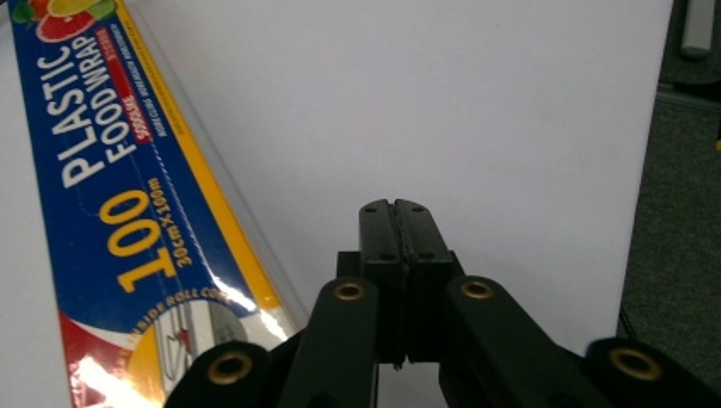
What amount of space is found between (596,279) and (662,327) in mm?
745

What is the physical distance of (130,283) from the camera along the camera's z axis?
0.111 metres

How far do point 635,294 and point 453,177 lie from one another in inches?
29.95

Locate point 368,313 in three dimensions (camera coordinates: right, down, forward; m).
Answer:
(0.001, 0.019, 0.064)

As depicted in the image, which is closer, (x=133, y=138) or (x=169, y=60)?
(x=133, y=138)

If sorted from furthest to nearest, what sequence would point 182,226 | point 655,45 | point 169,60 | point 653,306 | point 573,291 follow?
point 653,306
point 169,60
point 655,45
point 573,291
point 182,226

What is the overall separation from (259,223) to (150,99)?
0.227ft

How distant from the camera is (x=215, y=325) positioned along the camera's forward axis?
10.4 centimetres

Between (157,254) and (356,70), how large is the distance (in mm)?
157

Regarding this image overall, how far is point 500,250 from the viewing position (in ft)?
0.528

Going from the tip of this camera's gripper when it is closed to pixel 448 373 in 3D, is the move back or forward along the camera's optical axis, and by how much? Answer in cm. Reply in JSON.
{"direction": "back", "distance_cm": 3.8}

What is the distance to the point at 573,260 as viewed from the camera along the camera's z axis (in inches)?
6.13

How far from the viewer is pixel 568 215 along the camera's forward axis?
0.165m

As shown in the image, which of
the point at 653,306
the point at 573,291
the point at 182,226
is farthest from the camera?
the point at 653,306

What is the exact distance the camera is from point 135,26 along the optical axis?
6.69 inches

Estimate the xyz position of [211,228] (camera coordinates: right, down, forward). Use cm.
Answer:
(-4.7, 0.8, 11.8)

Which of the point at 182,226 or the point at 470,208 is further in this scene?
the point at 470,208

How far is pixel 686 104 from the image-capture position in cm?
93.7

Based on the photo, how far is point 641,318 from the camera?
702mm

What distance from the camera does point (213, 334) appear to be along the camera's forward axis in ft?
0.340

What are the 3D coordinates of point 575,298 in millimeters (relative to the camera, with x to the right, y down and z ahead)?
(87, 38, 149)

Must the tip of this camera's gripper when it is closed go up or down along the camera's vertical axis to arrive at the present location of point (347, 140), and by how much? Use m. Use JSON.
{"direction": "up", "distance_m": 0.040}

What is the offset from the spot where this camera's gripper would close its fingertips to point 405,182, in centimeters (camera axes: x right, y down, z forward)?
(1.4, -1.7, 6.9)

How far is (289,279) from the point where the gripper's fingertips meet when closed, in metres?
0.069

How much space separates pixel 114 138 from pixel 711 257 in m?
1.015

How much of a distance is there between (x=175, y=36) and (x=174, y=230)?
8.02 inches

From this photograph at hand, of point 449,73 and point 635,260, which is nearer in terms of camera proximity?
point 449,73
